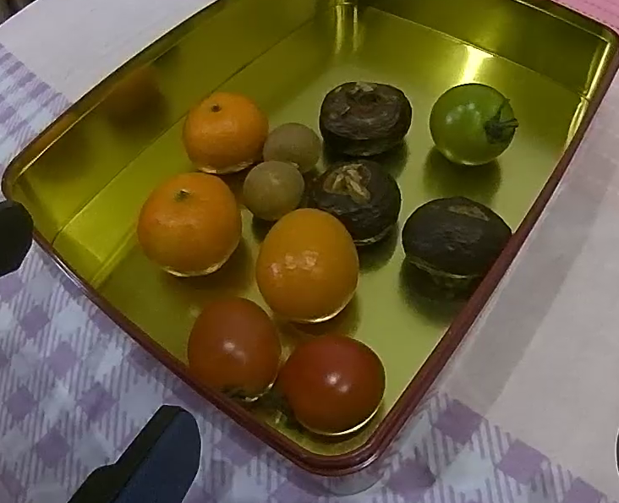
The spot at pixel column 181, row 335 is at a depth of 19.2cm.
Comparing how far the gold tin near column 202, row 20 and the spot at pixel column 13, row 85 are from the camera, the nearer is the gold tin near column 202, row 20.
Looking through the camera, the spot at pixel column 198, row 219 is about 18.4cm away.
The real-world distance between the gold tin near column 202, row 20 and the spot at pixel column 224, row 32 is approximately 1.8cm.
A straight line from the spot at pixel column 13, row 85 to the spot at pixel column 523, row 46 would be 32.3cm long.
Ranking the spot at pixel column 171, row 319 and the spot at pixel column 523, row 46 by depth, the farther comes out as the spot at pixel column 523, row 46.
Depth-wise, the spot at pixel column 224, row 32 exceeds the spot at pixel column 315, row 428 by 9.5cm.
